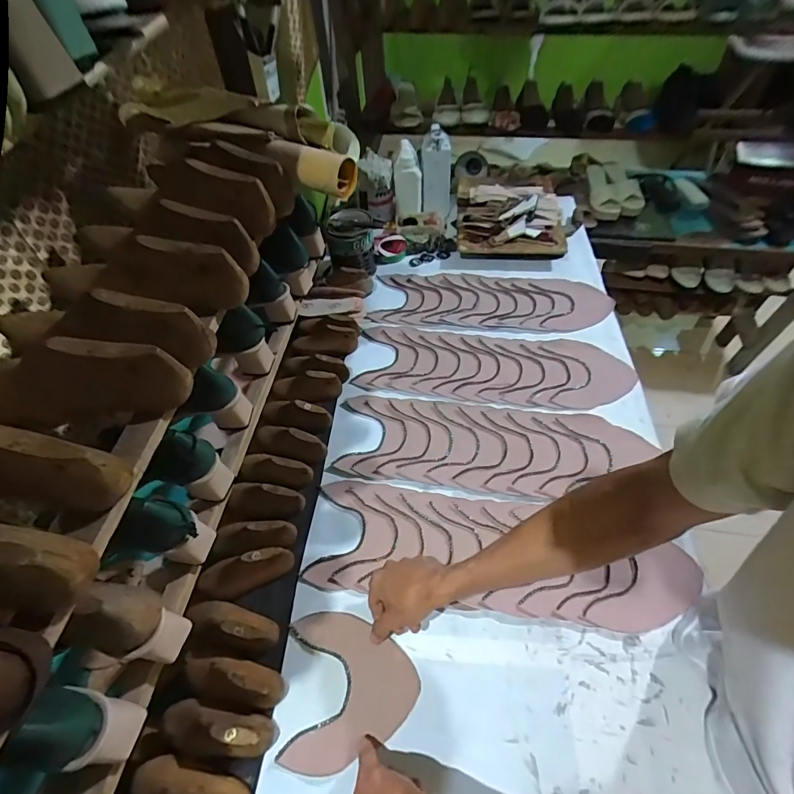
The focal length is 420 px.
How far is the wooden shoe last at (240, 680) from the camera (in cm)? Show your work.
Opposite edges: (184, 674), (286, 689)
True size ≈ 12.9 cm
Size in the image = √((286 − 184)² + (689 − 674)²) = 103 px
Distance from the camera = focal length × true size / size in the image = 420 × 12.9 / 103 = 52.6 cm
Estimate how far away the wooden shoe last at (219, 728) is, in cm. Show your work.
Opposite edges: (161, 719), (271, 746)
True size ≈ 13.3 cm
Size in the image = √((271 − 161)² + (746 − 719)²) = 113 px
Distance from the camera = focal length × true size / size in the image = 420 × 13.3 / 113 = 49.4 cm
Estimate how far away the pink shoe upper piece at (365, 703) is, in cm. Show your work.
Opposite edges: (326, 611), (326, 777)
True size ≈ 21.2 cm
Size in the image = 777 − 611 = 166 px
Distance from the camera = focal length × true size / size in the image = 420 × 21.2 / 166 = 53.6 cm
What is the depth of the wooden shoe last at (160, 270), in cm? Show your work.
Opposite edges: (50, 270), (247, 299)
True size ≈ 24.0 cm
Size in the image = √((247 − 50)² + (299 − 270)²) = 199 px
Distance from the camera = focal length × true size / size in the image = 420 × 24.0 / 199 = 50.7 cm
